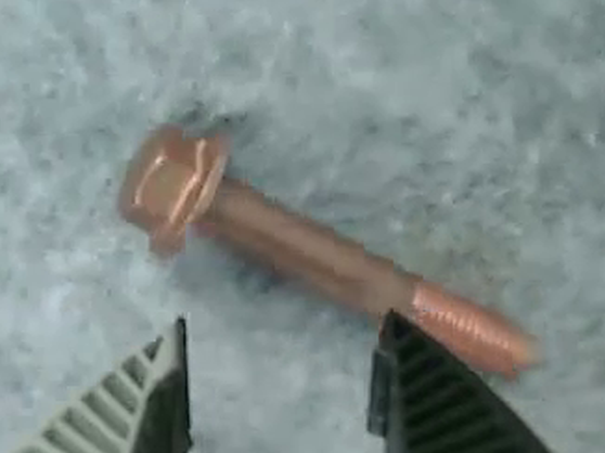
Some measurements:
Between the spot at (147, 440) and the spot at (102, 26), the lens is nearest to the spot at (147, 440).
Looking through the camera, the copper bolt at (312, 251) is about 0.14 metres away.
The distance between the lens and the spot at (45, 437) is 0.10 metres.
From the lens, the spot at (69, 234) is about 0.15 metres away.
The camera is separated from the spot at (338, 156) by 0.15 metres.
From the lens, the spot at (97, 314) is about 0.15 metres away.
